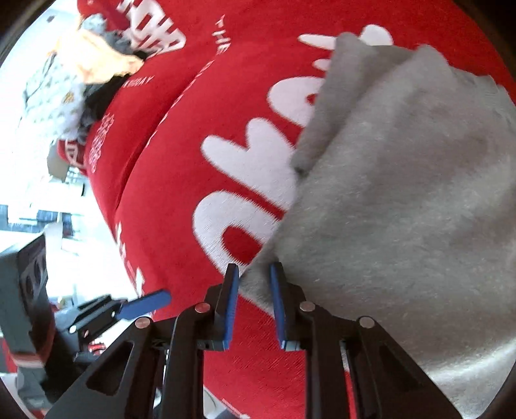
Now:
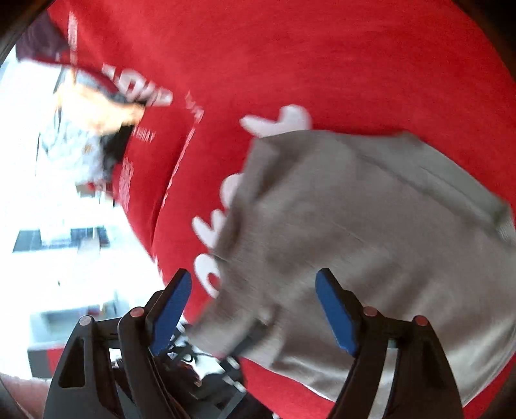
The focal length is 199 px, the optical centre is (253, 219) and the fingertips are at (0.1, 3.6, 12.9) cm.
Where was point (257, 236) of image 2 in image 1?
[372, 127]
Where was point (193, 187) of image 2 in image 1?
[204, 110]
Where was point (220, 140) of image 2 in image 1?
[252, 63]
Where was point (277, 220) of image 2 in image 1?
[400, 109]
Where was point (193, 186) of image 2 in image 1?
[204, 109]
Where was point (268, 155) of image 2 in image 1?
[363, 49]
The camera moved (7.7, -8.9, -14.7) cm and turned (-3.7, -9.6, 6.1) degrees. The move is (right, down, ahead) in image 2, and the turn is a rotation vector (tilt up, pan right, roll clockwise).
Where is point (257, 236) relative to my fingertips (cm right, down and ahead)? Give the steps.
Match in image 1: (372, 127)
Lens distortion: too large to triangulate
Depth by eye ≈ 22.2 cm
Right of the camera = (x - centre x) · depth / focal length = (257 - 253) · 22.2 / 199 = 0.4 cm
Down from the camera = (y - centre y) · depth / focal length = (236 - 219) · 22.2 / 199 = 1.9 cm
Offset = (right, down, depth) - fingertips = (0.4, 1.9, 22.2) - (0.1, 3.6, 12.9) = (0.3, -1.7, 9.3) cm
Between the fingers? no
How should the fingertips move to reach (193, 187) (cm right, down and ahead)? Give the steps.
Match in image 1: (204, 110)
Lens distortion: too large to triangulate
Depth by eye ≈ 35.1 cm
Right of the camera ≈ -11.0 cm
Down from the camera ≈ -5.8 cm
Offset = (right, down, depth) - fingertips = (-11.0, -5.8, 35.1) - (0.1, 3.6, 12.9) = (-11.1, -9.4, 22.2) cm
Between the fingers? no
